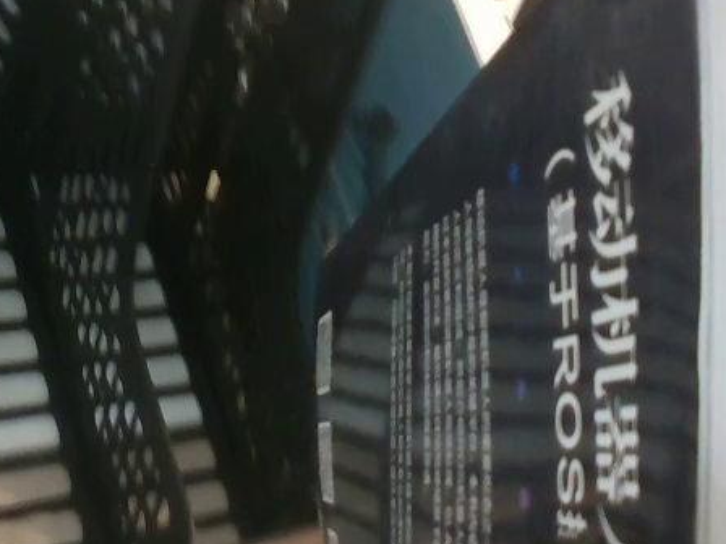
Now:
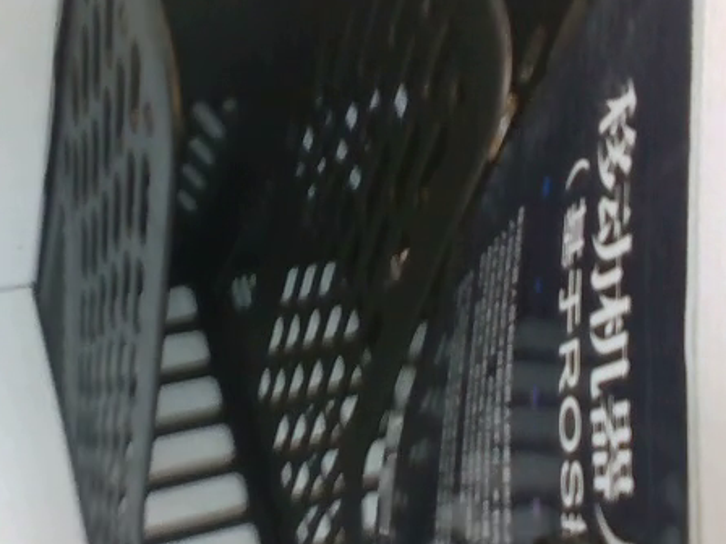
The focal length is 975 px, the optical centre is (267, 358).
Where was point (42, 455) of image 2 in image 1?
out of view
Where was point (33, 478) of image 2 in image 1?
out of view
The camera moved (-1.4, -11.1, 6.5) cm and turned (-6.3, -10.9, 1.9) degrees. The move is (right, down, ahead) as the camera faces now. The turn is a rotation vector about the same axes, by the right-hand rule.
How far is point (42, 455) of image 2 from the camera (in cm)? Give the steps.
In image 1: out of view, so can't triangulate
Estimated depth: about 47.8 cm
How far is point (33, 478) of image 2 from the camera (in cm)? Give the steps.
In image 1: out of view, so can't triangulate
Estimated depth: about 47.3 cm
